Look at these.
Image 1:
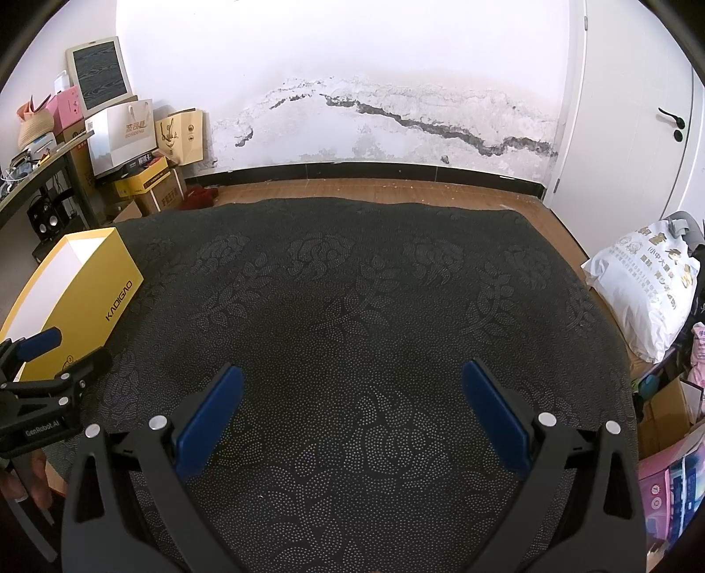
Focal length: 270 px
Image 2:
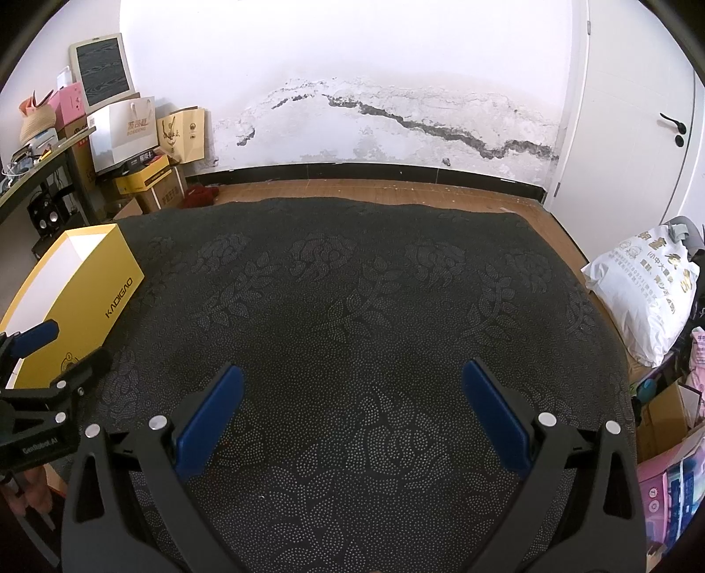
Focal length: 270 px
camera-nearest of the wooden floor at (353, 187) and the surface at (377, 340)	surface at (377, 340)
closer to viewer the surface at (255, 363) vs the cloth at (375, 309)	surface at (255, 363)
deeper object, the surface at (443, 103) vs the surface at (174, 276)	surface at (443, 103)
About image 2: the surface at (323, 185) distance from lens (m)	1.526
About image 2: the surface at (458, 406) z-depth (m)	0.229
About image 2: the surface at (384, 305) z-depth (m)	0.316
